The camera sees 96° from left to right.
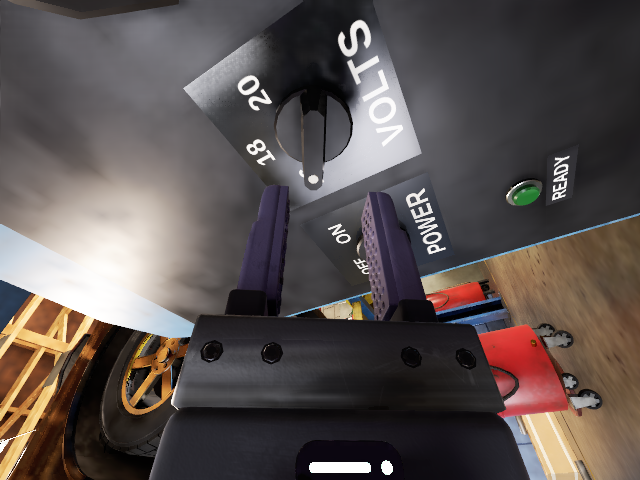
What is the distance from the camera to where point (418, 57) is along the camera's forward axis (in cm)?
13.7

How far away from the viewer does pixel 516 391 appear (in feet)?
4.38

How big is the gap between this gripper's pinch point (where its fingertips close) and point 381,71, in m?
0.07

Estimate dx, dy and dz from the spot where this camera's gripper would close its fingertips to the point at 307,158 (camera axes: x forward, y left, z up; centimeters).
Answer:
(1.0, 0.9, 2.3)

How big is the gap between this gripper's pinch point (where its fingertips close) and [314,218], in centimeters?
8.5

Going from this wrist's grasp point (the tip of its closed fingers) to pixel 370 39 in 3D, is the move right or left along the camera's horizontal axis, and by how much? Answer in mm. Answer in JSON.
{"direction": "right", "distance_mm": 20}

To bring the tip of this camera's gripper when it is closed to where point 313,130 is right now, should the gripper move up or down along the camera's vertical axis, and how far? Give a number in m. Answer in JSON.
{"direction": "up", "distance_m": 0.032}

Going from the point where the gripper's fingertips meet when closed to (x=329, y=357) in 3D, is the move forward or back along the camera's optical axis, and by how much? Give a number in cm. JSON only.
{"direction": "back", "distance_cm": 6.5}

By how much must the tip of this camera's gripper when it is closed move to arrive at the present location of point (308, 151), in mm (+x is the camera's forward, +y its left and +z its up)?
(7, 8, 25)

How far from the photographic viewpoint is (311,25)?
12.6 centimetres

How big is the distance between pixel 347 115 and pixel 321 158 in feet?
0.09

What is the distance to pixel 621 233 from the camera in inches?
27.83

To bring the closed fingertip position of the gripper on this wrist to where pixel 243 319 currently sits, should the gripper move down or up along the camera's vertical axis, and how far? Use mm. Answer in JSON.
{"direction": "down", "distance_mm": 35}

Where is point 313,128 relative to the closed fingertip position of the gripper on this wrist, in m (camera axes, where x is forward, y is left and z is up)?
(-0.001, 0.006, 0.033)

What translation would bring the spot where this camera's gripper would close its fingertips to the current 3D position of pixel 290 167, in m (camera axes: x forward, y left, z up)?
(0.050, 0.021, 0.028)

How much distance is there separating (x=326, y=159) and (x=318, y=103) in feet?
0.14

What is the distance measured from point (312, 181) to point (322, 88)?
4.4cm

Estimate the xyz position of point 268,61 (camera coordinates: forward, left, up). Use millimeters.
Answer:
(136, 24, 84)

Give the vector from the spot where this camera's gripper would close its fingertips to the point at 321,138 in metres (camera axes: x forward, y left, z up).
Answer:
(0.002, 0.002, 0.030)

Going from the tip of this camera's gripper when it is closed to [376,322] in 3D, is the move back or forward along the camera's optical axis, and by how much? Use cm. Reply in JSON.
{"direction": "back", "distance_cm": 5.8}
